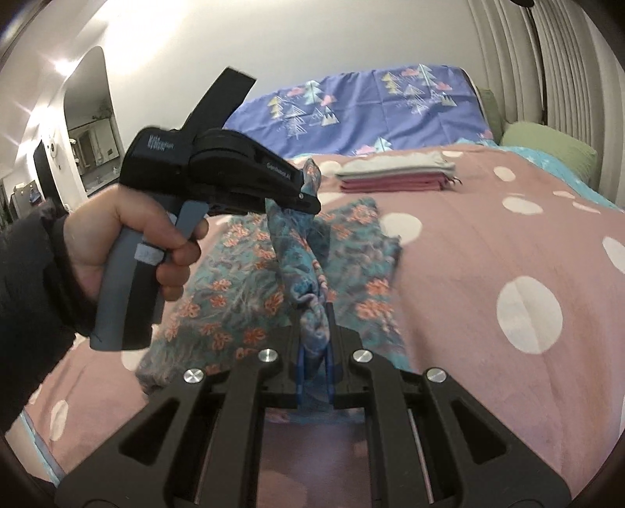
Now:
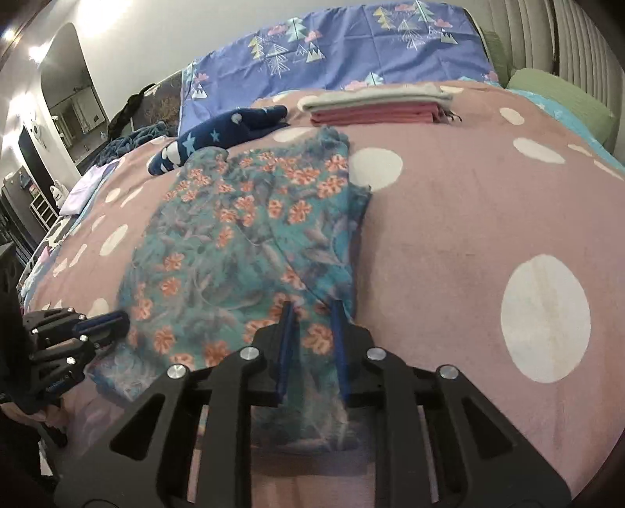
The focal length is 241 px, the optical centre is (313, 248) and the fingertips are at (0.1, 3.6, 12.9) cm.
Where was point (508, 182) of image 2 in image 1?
[497, 231]
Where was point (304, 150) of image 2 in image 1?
[343, 213]
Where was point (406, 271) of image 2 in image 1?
[428, 293]
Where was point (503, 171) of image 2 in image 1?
[493, 224]
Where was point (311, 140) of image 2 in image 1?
[347, 205]
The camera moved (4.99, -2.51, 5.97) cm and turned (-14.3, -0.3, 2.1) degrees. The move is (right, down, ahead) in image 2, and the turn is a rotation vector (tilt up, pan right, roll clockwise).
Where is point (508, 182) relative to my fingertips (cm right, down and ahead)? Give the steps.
Match in image 1: (497, 231)
Lens distortion: too large to triangulate
Depth by eye: about 13.7 cm
Right of the camera: about 15.2 cm
Down from the camera: about -5.2 cm
From the fingertips = (right, down, depth) - fingertips = (15.2, -5.2, 13.7) - (0.1, 3.6, 12.9) = (15.1, -8.8, 0.8) cm
Between the fingers? no
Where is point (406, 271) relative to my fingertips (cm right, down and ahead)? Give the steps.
Match in image 1: (428, 293)
Lens distortion: too large to triangulate
Depth by eye: about 12.5 cm
Right of the camera: about 5.1 cm
Down from the camera: about 1.3 cm
From the fingertips = (right, down, depth) - fingertips = (5.1, 1.3, 12.5) - (0.1, 3.6, 12.9) = (5.0, -2.3, -0.4) cm
Between the fingers? no
